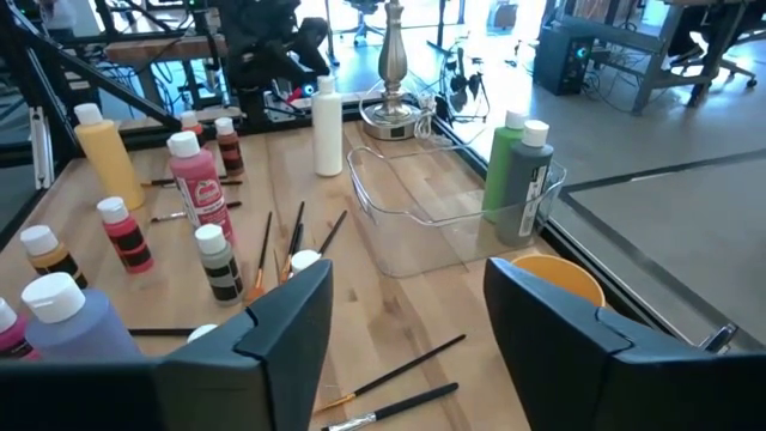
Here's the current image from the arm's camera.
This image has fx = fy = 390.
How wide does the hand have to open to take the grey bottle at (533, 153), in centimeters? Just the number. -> 4.6
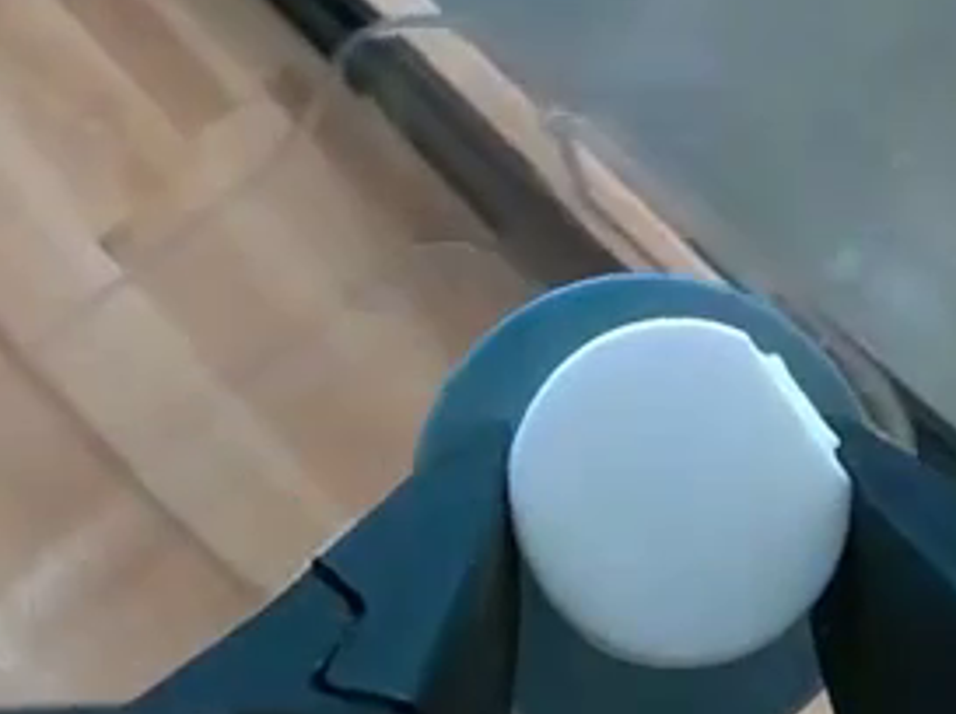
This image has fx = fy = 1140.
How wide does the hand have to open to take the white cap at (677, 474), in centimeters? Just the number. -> 2.6
